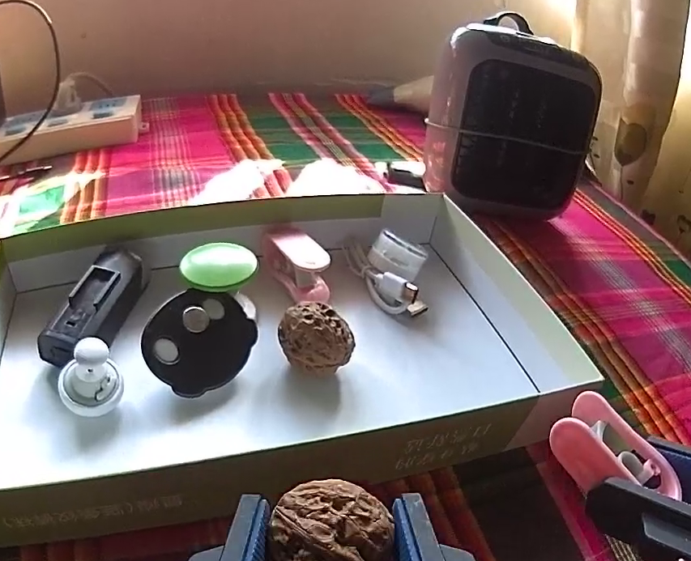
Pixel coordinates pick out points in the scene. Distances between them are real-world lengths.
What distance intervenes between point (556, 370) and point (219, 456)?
146mm

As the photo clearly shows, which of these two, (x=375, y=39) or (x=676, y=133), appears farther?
(x=676, y=133)

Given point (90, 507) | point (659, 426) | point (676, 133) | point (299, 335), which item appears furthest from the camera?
point (676, 133)

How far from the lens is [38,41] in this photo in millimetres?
437

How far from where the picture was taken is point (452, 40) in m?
0.292

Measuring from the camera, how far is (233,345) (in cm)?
19.3

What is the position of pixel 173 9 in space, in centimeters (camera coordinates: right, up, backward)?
(-18.3, 31.3, -47.7)

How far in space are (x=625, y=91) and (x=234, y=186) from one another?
410mm

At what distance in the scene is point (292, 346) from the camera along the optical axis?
191 millimetres

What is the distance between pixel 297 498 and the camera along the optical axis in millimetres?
105

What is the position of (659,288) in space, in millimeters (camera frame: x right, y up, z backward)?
(232, 5, -321)

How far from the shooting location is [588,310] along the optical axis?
276 millimetres

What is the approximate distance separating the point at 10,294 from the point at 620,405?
0.310 metres

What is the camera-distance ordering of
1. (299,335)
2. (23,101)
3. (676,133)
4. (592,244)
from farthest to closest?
1. (676,133)
2. (23,101)
3. (592,244)
4. (299,335)

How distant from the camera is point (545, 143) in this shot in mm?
310

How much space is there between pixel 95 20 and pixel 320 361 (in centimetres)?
49.7

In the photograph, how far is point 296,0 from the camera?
0.515 meters

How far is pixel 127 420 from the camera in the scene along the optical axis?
0.557ft

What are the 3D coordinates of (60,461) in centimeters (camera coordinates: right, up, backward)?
(-10.3, -6.1, -15.0)

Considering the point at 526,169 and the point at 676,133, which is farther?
the point at 676,133

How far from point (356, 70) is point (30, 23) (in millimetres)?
389

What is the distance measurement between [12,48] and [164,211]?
1.373 feet
